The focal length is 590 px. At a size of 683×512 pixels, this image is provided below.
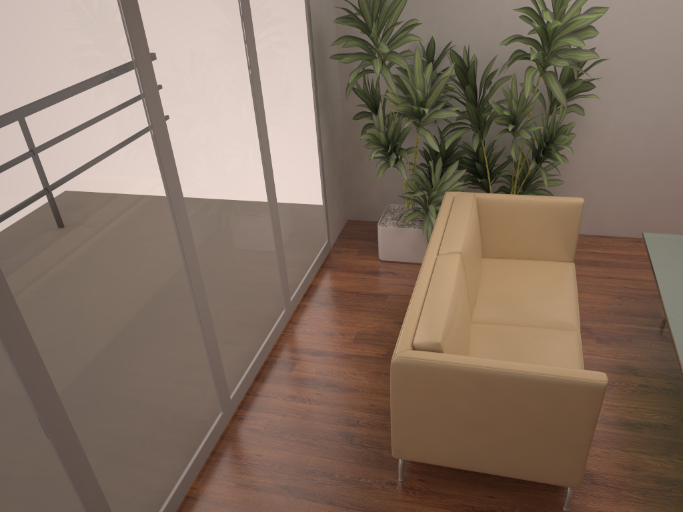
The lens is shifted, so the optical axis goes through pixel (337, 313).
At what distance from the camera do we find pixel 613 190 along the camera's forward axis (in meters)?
4.64

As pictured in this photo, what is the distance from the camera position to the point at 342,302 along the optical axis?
4.32m

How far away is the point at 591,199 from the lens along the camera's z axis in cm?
473

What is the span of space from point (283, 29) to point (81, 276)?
2250 mm

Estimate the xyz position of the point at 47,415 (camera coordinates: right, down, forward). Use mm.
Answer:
(-968, 341, 1968)

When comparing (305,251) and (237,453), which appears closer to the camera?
(237,453)

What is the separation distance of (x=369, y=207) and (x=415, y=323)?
2.80 m

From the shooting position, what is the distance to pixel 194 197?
2.75 metres

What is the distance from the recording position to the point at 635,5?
393 centimetres

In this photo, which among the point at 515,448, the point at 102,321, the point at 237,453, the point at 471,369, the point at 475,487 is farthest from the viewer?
the point at 237,453

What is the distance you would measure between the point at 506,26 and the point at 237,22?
2.18 meters

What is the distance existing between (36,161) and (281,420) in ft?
6.51

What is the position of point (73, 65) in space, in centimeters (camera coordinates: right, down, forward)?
(-86, -81, 193)

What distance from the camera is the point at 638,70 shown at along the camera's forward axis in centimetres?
413

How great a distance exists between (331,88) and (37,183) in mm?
3183

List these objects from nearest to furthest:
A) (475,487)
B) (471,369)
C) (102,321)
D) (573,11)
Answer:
1. (102,321)
2. (471,369)
3. (475,487)
4. (573,11)

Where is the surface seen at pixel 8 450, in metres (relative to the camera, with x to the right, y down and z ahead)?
(-1.02, 0.43, 1.83)

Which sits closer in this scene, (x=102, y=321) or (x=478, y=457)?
(x=102, y=321)

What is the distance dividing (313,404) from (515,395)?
4.46 feet

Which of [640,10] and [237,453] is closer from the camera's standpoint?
[237,453]

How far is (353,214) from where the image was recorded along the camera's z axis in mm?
5399

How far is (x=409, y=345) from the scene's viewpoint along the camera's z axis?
256 cm

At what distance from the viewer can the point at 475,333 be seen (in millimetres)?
3257
